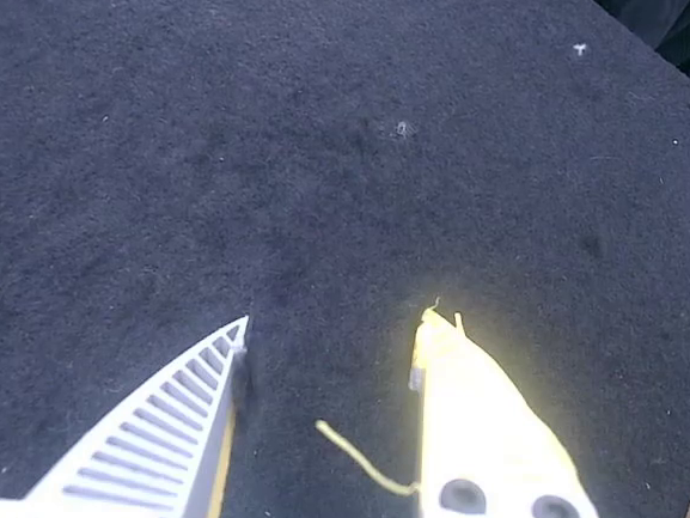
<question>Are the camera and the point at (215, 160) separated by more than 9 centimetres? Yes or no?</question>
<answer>Yes.</answer>
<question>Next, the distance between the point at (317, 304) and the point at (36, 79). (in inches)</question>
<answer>~5.3 inches.</answer>
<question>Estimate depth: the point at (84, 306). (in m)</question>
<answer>~0.168 metres.</answer>
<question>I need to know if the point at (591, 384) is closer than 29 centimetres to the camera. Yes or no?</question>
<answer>Yes.</answer>
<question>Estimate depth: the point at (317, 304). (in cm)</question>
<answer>~19.5 centimetres.</answer>
